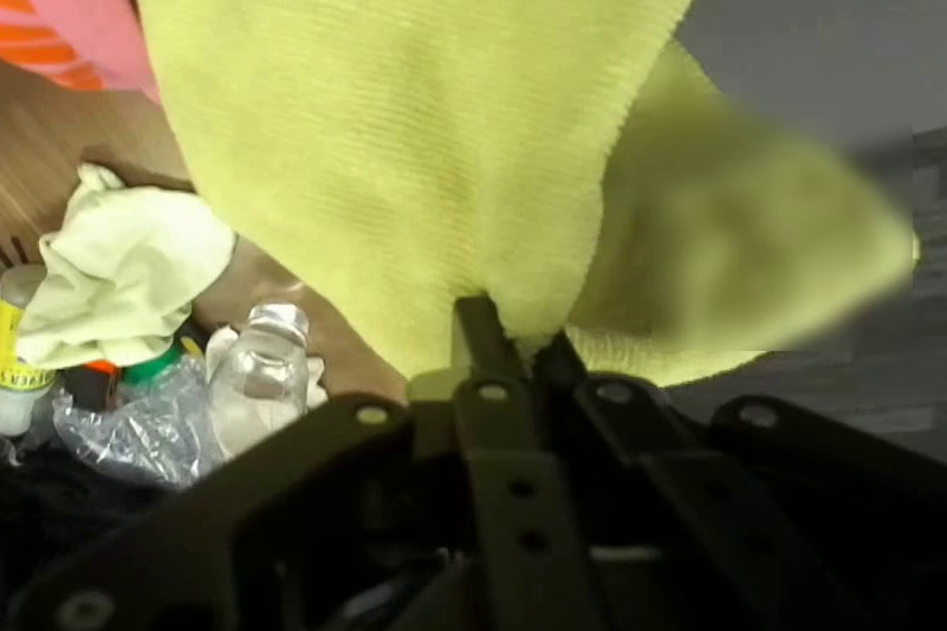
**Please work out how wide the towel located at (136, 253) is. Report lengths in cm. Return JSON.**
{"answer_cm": 14.4}

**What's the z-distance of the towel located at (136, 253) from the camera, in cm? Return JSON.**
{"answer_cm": 80.0}

